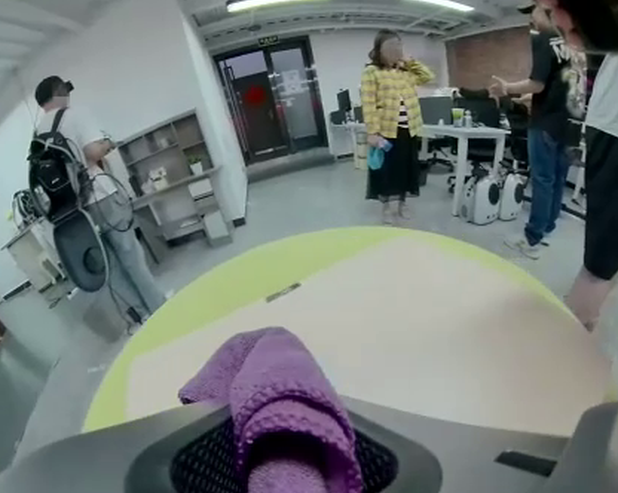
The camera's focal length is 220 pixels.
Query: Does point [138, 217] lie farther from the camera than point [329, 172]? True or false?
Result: False
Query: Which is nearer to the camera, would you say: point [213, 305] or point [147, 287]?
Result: point [213, 305]
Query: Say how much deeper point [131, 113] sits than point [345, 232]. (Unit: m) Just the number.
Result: 1.25
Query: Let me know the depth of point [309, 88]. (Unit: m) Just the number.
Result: 4.20
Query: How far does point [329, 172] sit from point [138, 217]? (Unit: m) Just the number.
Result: 2.99
